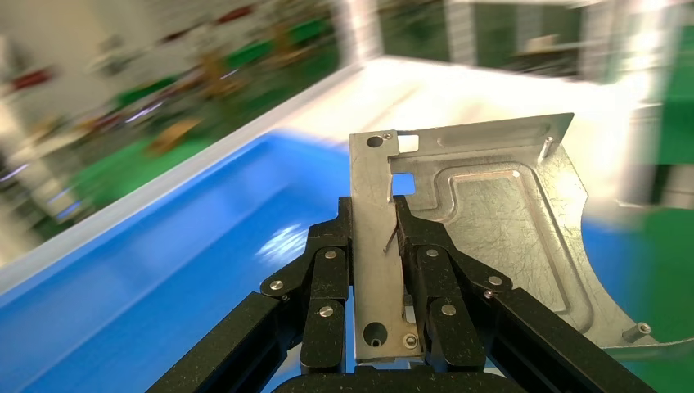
**Question:** How far away does the surface at x=311, y=111 sit from the point where this was shot? Answer in inches. Number only.
**Answer:** 26.0

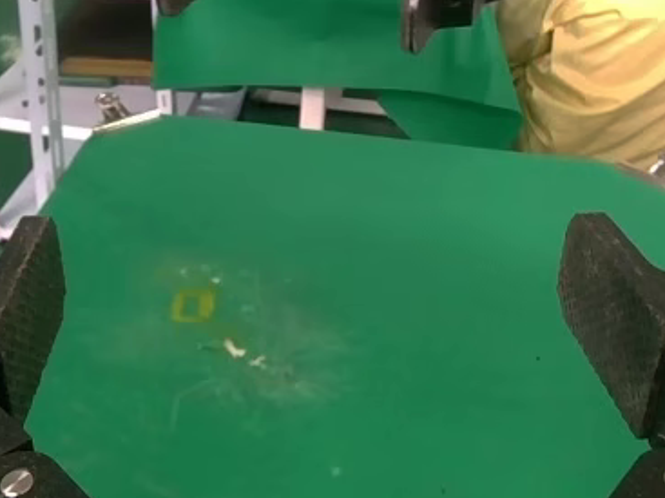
**Question:** How far away does the surface at x=71, y=393 sit from the point where this was shot? Answer in inches. Number only.
**Answer:** 20.2

